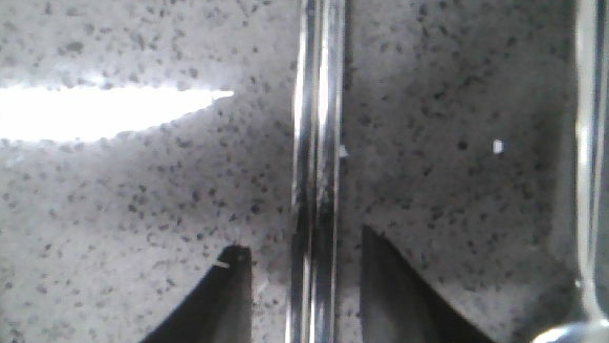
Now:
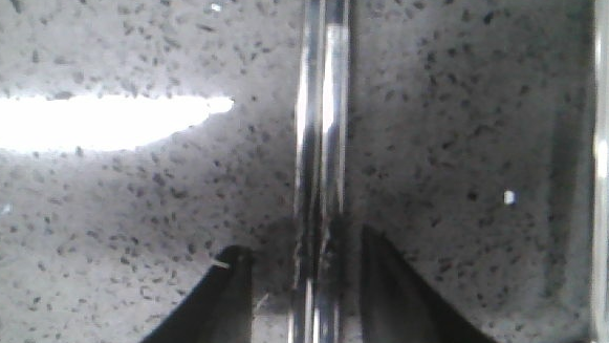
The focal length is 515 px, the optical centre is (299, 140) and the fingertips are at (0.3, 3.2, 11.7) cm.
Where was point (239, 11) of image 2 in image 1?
out of view
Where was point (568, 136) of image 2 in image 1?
[553, 87]
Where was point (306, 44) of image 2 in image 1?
out of view
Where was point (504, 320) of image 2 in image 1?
[494, 267]
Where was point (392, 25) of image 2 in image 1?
out of view
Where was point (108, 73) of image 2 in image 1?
[117, 25]
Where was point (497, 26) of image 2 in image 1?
out of view
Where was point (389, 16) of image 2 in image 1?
out of view
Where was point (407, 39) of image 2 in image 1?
out of view
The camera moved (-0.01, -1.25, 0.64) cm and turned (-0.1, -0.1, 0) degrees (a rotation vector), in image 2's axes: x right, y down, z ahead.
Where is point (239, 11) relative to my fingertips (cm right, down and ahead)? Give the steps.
In image 1: out of view, so can't triangulate
Depth by eye: about 11.2 cm
Right of the camera = (x - centre x) * depth / focal length = (239 - 299) * 11.2 / 515 = -1.3 cm
Down from the camera = (y - centre y) * depth / focal length = (11 - 140) * 11.2 / 515 = -2.8 cm
From the fingertips = (right, down, depth) - fingertips = (-1.3, -2.8, 11.2) - (0.3, 3.2, 11.7) = (-1.6, -6.0, -0.5) cm
Would the fingertips close on that exact spot? no
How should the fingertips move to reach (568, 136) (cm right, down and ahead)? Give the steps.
In image 1: (553, 87)
Lens distortion: small
Without the rotation = (553, 87) rotated by (0.1, 0.1, 0) degrees = (554, 86)
Shift in y = 86 - 136 = -50 px
Pixels from centre = 86 - 140 = -54 px
Depth = (focal length * move down - pixels from centre * move ahead) / shift = (515 * (-1.25) - (-54) * 0.64) / (-50) = (-643.75 - (-34.56)) / (-50) = -609.19 / (-50) = 12.2 cm
Right of the camera = (x - centre x) * depth / focal length = (568 - 299) * 12.2 / 515 = 6.4 cm
Down from the camera = (y - centre y) * depth / focal length = (136 - 140) * 12.2 / 515 = -0.1 cm
From the fingertips = (right, down, depth) - fingertips = (6.4, -0.1, 12.2) - (0.3, 3.2, 11.7) = (6.1, -3.3, 0.5) cm
Would the fingertips close on that exact spot? no
